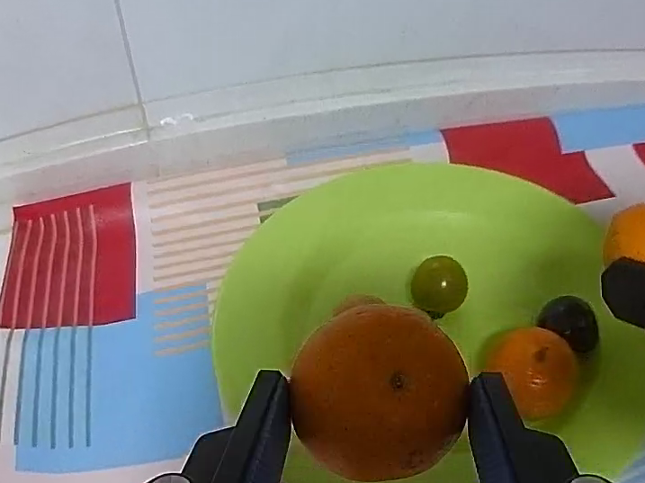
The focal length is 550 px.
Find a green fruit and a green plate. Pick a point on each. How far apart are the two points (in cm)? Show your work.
Green fruit: at (437, 286), depth: about 25.9 cm
Green plate: at (357, 233), depth: about 30.2 cm
Difference in the image plane: about 4.7 cm
Depth difference = 30.2 - 25.9 = 4.3 cm
Straight-line distance = sqrt(difference in the image plane^2 + depth difference^2) = sqrt(4.7^2 + 4.3^2) = 6.4 cm
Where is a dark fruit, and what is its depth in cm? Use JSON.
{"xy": [567, 315], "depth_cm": 24.4}
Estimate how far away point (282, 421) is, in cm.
10.6
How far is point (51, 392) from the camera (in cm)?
23.2
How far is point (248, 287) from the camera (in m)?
0.27
